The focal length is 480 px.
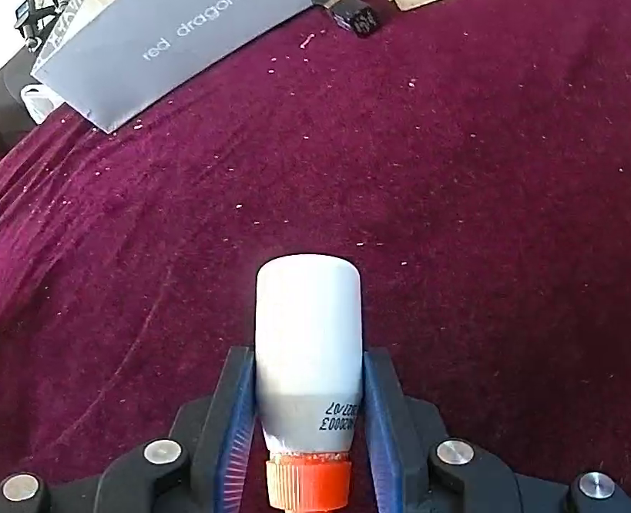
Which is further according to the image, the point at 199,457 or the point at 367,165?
the point at 367,165

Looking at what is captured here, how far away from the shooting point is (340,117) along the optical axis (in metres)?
0.220

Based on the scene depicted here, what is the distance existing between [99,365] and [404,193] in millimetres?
161

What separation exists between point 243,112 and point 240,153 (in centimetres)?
4.1

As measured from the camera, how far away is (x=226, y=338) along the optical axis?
0.178m

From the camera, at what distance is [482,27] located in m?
0.204

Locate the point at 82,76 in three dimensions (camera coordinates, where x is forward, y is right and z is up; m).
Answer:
(0.328, -0.185, 0.142)

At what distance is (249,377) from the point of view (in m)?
0.107

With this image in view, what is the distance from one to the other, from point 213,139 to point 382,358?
0.678ft

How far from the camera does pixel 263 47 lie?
317mm

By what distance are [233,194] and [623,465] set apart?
0.197 meters

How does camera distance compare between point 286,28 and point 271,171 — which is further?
point 286,28

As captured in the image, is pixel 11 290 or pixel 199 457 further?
pixel 11 290

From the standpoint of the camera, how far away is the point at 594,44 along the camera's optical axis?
16.1 centimetres

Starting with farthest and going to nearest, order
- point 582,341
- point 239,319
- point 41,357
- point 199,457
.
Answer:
point 41,357 → point 239,319 → point 582,341 → point 199,457

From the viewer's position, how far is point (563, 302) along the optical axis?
0.119 metres

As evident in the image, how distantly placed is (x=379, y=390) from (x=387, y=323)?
0.166 feet

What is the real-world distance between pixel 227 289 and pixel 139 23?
22.6cm

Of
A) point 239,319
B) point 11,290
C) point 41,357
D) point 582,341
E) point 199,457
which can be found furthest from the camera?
point 11,290

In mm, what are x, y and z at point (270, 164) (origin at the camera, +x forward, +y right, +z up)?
(227, -22, 44)

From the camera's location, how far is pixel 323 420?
10.2 cm

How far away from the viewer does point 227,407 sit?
92 mm

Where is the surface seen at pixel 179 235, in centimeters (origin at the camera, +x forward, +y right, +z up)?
(23.5, -6.9, 1.1)
